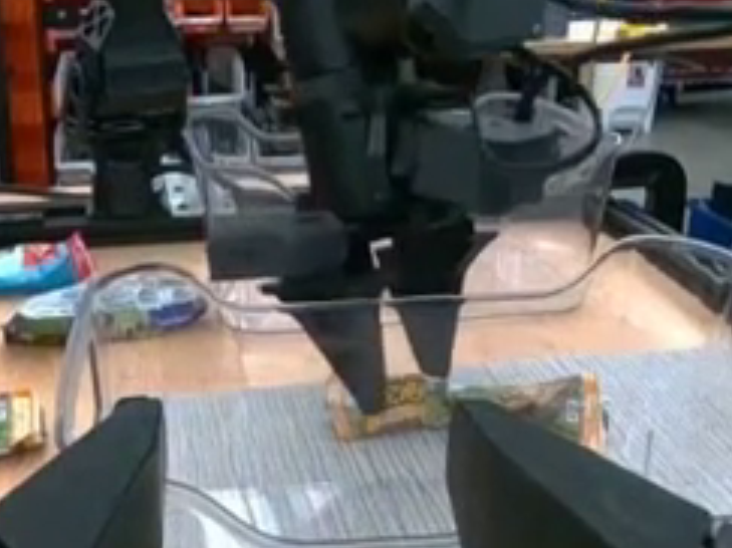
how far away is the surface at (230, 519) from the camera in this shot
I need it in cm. About 39.7 centimetres.
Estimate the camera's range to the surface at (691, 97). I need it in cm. About 458.7 centimetres.
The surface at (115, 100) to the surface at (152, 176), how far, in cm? About 6.8 centimetres.
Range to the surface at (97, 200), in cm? About 71.9 centimetres.
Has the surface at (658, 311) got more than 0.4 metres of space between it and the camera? Yep.
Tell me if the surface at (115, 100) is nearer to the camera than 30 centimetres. Nope.
